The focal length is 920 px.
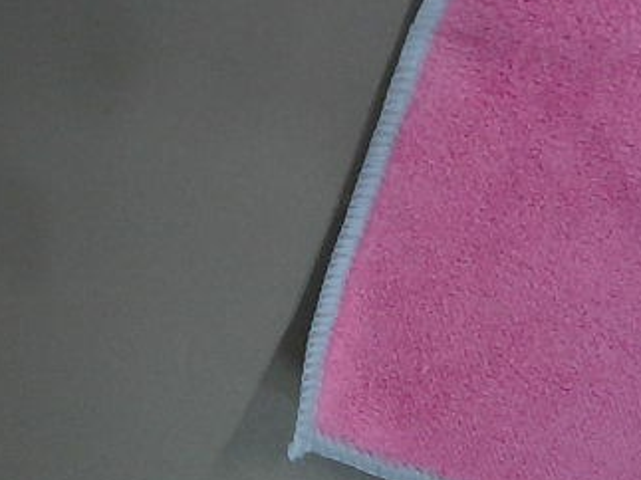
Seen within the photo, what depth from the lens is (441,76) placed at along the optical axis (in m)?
0.250

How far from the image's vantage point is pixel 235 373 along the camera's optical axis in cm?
25.9

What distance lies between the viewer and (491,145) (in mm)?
255

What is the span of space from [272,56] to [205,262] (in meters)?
0.059

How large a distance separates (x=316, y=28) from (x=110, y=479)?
0.444 ft

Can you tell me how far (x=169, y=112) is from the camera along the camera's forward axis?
0.800 feet

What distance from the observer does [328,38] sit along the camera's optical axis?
246 millimetres

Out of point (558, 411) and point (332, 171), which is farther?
point (558, 411)

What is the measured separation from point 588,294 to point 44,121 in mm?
159

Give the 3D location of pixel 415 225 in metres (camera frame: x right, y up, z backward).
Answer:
(0.027, 0.004, -0.257)

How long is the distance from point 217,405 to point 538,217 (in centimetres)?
10.5

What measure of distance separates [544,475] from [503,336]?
0.046 m

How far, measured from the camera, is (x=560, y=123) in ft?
0.843

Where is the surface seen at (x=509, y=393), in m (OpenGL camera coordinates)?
(0.055, -0.045, -0.269)

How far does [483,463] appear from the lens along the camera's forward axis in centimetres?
27.2

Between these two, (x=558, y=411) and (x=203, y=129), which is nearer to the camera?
(x=203, y=129)

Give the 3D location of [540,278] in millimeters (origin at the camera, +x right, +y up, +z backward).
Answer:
(64, -11, -264)

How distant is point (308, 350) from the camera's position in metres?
0.255

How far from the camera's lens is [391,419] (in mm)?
267

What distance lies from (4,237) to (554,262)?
0.151 meters
